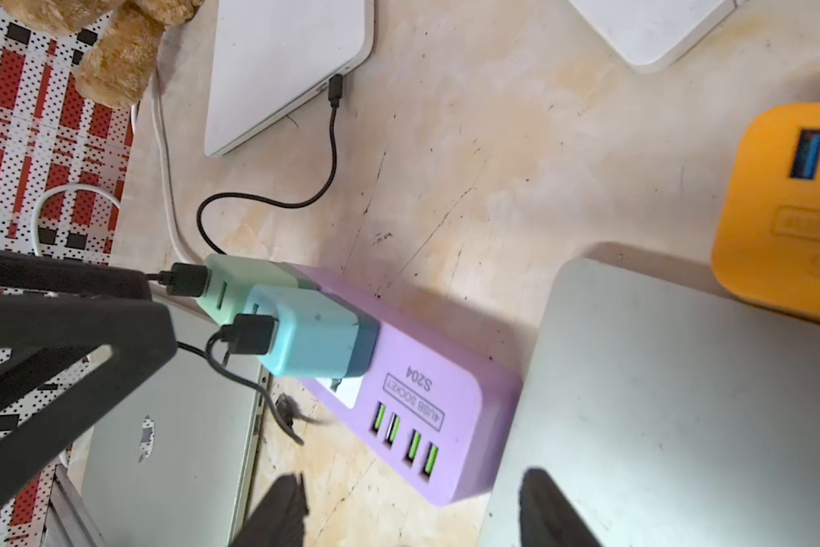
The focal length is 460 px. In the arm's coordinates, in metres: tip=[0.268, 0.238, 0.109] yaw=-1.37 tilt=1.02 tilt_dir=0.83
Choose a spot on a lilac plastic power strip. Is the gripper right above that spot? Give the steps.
Lilac plastic power strip: pixel (449, 394)
Where the gripper would land: (586, 471)
Error right in the picture ≈ -0.043 m
Error up in the picture ≈ 0.023 m
Picture right, in the arm's axes = (cos(yaw), sin(yaw)) = (cos(-1.37), sin(-1.37)) = (0.199, -0.980)
Picture up, in the arm's axes = (-sin(yaw), cos(yaw)) = (0.980, 0.199)
Move = error right × picture right + error up × picture up = -0.043 × (0.199, -0.980) + 0.023 × (0.980, 0.199) = (0.014, 0.047) m
Goal = tip + move = (0.268, 0.238) + (0.014, 0.047) = (0.282, 0.285) m
Distance to move = √(0.014² + 0.047²) = 0.049 m
Lined up (within 0.02 m)? 0.049 ≥ 0.02, so no
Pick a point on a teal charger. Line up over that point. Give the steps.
Teal charger: pixel (325, 339)
Where the gripper would land: (586, 471)
Error right in the picture ≈ -0.082 m
Error up in the picture ≈ 0.042 m
Picture right, in the arm's axes = (cos(yaw), sin(yaw)) = (cos(-1.37), sin(-1.37)) = (0.199, -0.980)
Picture up, in the arm's axes = (-sin(yaw), cos(yaw)) = (0.980, 0.199)
Move = error right × picture right + error up × picture up = -0.082 × (0.199, -0.980) + 0.042 × (0.980, 0.199) = (0.025, 0.089) m
Goal = tip + move = (0.268, 0.238) + (0.025, 0.089) = (0.293, 0.327) m
Distance to move = √(0.025² + 0.089²) = 0.092 m
Lined up before the move (within 0.02 m)? 0.092 ≥ 0.02, so no
